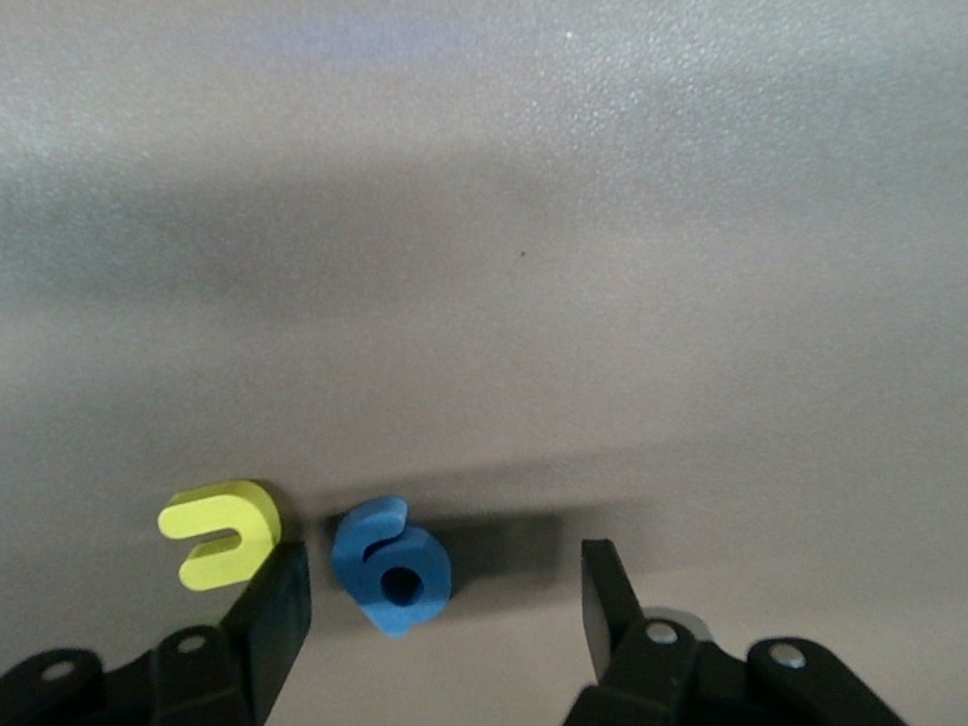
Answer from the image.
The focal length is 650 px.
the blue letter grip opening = 2.4 cm
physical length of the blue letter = 3.4 cm
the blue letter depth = 15.5 cm
